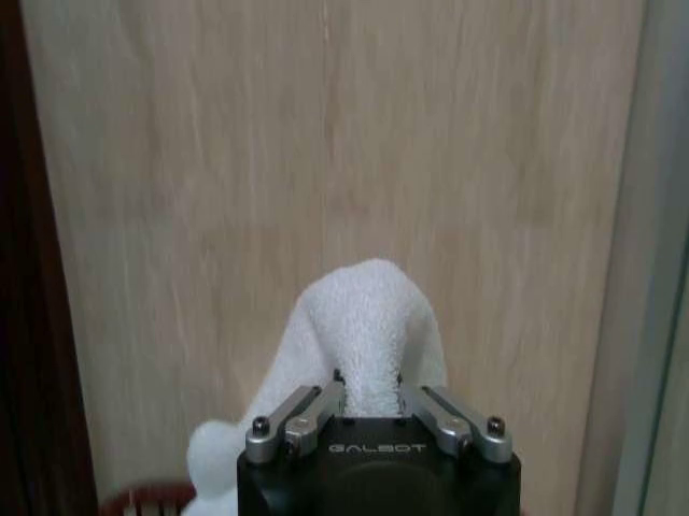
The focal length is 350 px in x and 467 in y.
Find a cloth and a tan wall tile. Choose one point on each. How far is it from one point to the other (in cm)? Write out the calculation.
Cloth: pixel (361, 329), depth ≈ 19.0 cm
Tan wall tile: pixel (322, 160), depth ≈ 29.9 cm
Offset across the image ≈ 9.8 cm
Depth offset = 29.9 - 19.0 = 10.9 cm
Total distance = sqrt(offset across the image^2 + depth offset^2) = sqrt(9.8^2 + 10.9^2) = 14.7 cm
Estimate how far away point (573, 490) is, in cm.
35.0
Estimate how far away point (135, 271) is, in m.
0.318
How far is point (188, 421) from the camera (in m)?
0.344
